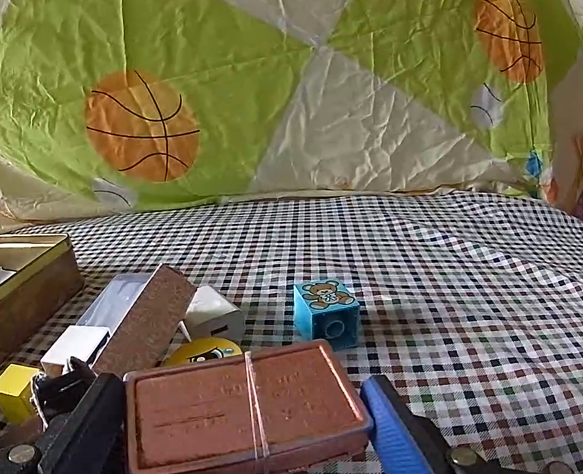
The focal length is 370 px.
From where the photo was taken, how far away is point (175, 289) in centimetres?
19.6

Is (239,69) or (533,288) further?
(239,69)

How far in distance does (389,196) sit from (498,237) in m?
0.17

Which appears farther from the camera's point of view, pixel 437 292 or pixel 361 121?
pixel 361 121

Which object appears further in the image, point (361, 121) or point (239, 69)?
point (361, 121)

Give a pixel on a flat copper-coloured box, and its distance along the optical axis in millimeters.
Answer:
[242,410], 101 millimeters

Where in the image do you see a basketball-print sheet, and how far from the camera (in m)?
[236, 44], 0.421 m

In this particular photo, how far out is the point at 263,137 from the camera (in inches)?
18.51

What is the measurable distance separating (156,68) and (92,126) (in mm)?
117

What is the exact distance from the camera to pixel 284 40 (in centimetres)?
42.5

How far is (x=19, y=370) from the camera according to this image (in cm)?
16.1

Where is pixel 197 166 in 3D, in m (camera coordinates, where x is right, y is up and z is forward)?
(-0.121, 0.094, 0.474)

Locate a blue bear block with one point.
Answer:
(324, 314)

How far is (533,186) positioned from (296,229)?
1.318 ft

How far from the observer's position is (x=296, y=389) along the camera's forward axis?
110 mm

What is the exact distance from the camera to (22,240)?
0.33m

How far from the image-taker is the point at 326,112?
1.526 feet

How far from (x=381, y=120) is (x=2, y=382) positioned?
491mm

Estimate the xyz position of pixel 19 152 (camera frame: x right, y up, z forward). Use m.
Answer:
(-0.400, 0.142, 0.439)

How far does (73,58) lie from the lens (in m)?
0.39
